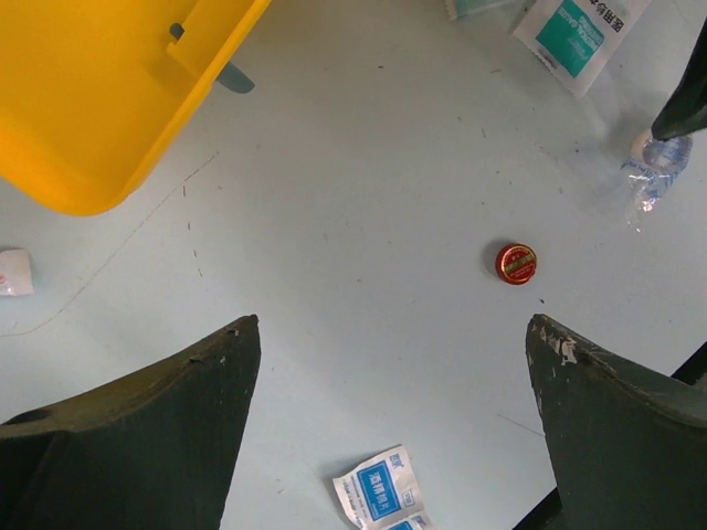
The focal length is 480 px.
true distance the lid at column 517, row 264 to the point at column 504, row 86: 4 inches
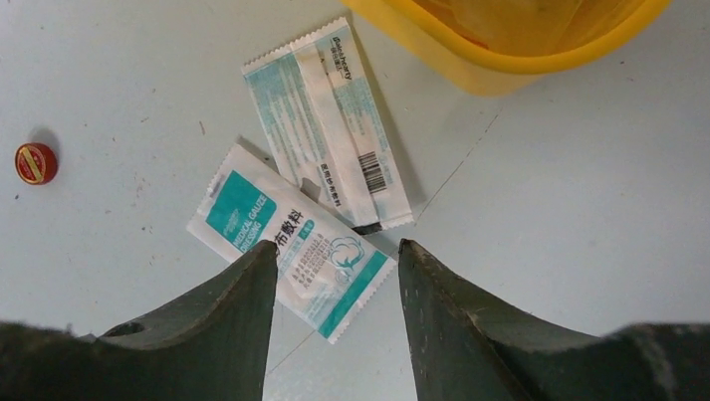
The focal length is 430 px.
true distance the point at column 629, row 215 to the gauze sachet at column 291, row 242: 6 inches
